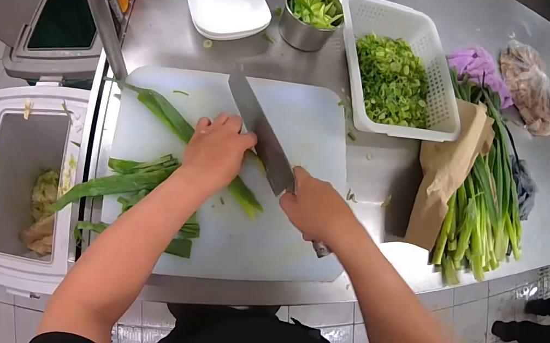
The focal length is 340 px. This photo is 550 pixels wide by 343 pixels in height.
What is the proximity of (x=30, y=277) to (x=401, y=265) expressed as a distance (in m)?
0.78

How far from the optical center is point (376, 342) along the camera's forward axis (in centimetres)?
36.6

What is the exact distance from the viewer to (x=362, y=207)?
60.9 centimetres

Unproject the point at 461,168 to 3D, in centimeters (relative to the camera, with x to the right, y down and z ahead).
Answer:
(34.9, -0.3, 56.0)

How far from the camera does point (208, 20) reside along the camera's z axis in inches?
22.69

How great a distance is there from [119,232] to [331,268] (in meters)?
0.34

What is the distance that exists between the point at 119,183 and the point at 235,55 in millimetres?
346

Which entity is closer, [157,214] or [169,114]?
[157,214]

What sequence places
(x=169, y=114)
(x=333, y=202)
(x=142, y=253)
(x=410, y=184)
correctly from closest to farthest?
(x=142, y=253) → (x=333, y=202) → (x=169, y=114) → (x=410, y=184)

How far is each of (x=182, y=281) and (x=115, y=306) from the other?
9.65 inches

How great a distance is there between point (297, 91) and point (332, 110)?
0.238 ft

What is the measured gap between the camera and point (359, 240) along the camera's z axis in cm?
38.6

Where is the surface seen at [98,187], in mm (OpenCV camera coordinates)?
(-273, 27, 470)

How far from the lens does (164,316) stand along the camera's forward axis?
125.0 cm

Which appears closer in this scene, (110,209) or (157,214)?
(157,214)

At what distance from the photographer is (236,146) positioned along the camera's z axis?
47.0cm

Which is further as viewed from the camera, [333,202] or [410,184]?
[410,184]

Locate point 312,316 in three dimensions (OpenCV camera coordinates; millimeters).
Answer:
(178, 673, 1448)

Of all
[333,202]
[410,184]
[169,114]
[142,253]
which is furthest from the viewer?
[410,184]

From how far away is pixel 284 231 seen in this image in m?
0.52

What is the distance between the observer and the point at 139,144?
1.658 feet

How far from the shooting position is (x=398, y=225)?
0.62 meters

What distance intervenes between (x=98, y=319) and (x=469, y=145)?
65.3 cm
